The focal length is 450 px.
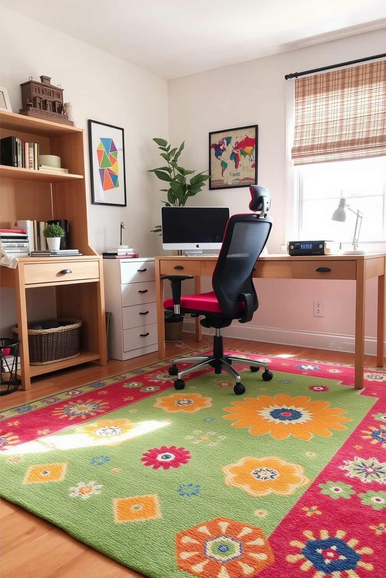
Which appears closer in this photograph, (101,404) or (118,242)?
(101,404)

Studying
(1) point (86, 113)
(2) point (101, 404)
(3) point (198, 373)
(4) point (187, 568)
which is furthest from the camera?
(1) point (86, 113)

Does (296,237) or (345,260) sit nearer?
(345,260)

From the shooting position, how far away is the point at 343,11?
3.06 metres

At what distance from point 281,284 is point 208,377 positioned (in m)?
1.32

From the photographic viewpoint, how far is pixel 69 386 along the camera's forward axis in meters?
2.78

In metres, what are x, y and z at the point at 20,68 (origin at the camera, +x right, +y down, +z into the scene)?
(-1.18, -1.51, 3.11)

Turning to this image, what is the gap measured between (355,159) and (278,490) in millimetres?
2662

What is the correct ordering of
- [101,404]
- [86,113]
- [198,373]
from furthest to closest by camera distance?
[86,113]
[198,373]
[101,404]

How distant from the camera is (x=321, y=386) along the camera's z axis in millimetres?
2686

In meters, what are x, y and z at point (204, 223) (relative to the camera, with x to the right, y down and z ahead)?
(0.09, -0.53, 3.73)

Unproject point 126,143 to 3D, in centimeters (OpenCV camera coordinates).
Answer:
(-58, -128, 399)

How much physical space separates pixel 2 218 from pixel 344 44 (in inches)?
110

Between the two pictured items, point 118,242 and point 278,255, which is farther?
point 118,242

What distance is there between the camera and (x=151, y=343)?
3.61 meters

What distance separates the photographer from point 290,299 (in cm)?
383

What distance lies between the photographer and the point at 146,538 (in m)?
1.31

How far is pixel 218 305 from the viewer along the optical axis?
261 cm

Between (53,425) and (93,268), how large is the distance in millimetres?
1232

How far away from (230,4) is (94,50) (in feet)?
4.03

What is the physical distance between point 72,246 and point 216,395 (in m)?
1.58

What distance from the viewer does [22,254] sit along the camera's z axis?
2.95 metres

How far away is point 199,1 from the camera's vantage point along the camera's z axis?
2.96 meters
